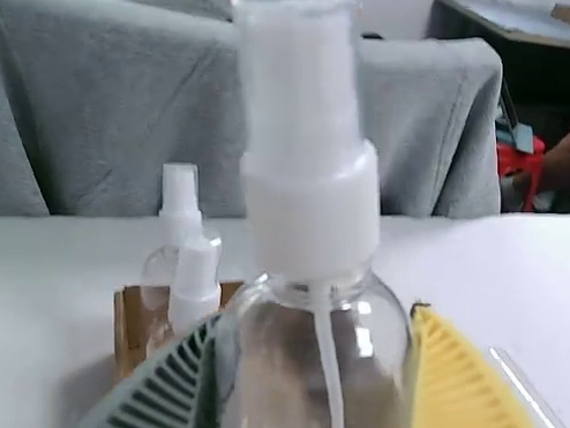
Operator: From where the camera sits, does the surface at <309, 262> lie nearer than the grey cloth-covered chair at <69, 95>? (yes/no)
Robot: yes
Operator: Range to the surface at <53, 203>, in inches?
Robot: 17.3 inches
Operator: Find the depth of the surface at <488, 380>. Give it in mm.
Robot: 93 millimetres
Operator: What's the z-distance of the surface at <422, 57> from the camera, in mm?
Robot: 399 millimetres
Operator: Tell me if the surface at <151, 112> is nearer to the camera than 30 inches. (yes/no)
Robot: yes
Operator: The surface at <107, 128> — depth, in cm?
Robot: 40.1 centimetres
